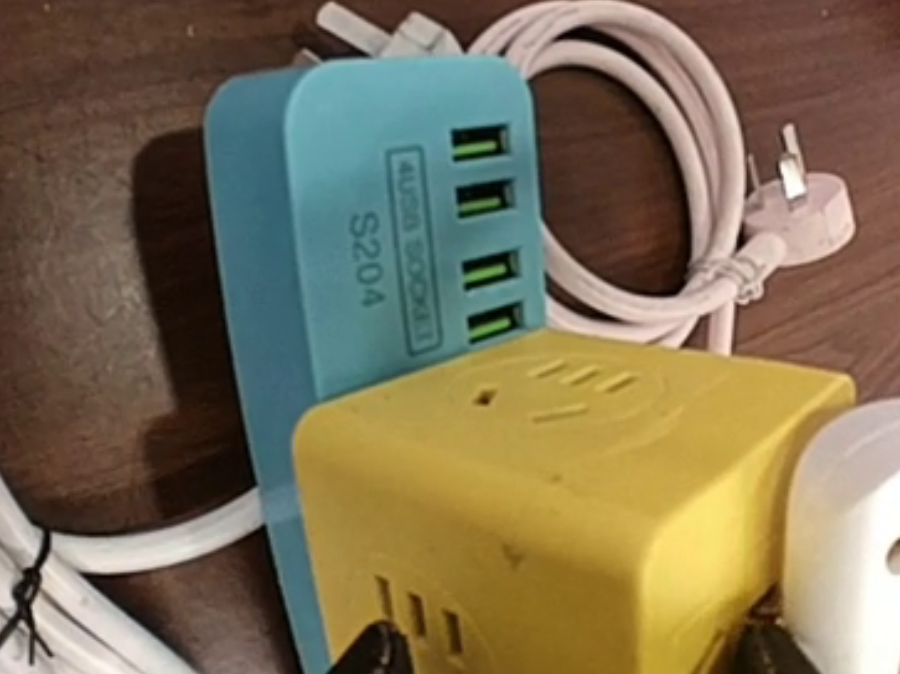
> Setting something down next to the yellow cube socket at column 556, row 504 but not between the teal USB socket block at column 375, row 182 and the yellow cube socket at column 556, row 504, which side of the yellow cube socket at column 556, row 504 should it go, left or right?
Right.
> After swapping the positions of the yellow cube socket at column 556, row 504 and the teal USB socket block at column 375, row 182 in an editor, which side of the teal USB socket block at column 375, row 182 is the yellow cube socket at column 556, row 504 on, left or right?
Left.
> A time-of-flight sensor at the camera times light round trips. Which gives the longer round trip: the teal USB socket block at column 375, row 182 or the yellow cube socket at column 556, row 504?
The teal USB socket block.
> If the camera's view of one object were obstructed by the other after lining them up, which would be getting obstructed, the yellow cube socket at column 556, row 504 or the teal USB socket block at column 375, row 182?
The teal USB socket block.
